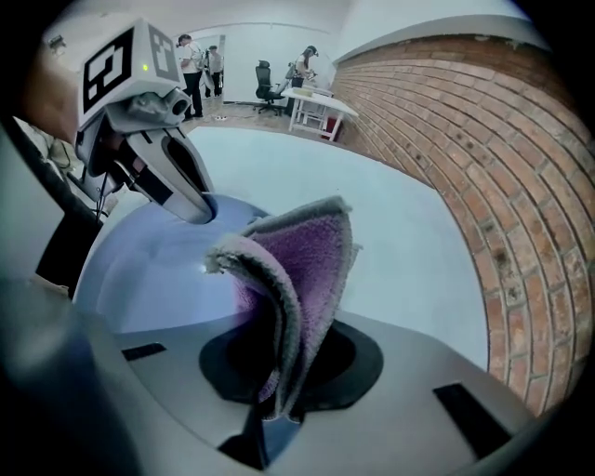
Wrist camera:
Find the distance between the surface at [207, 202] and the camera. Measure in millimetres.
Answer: About 122 millimetres.
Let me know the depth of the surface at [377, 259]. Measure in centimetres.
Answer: About 16.9 centimetres.
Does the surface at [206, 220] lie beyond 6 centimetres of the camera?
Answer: Yep.
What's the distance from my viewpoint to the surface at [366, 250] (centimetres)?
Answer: About 17.3 centimetres.
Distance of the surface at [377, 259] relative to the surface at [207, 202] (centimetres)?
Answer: About 21.0 centimetres.
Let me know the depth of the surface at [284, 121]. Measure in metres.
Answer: About 2.274 metres.
